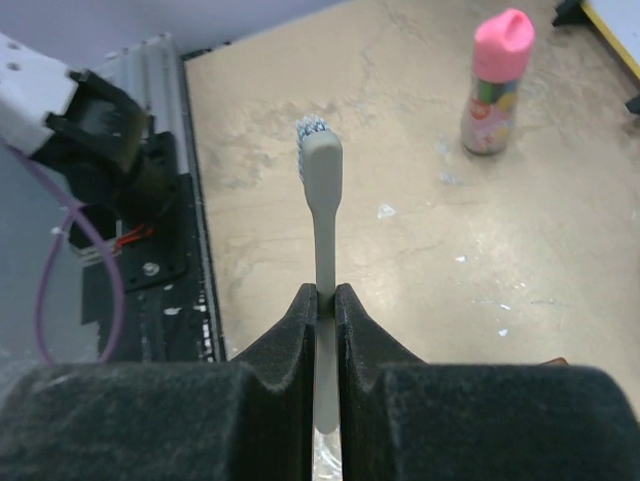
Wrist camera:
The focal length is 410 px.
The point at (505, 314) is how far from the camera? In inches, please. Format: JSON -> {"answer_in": 12.8}
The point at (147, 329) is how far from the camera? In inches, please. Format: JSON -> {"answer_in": 15.1}
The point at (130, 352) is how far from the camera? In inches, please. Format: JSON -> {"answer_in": 14.8}
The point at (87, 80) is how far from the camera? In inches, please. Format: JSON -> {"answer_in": 12.8}
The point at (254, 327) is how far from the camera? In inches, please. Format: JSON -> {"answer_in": 14.5}
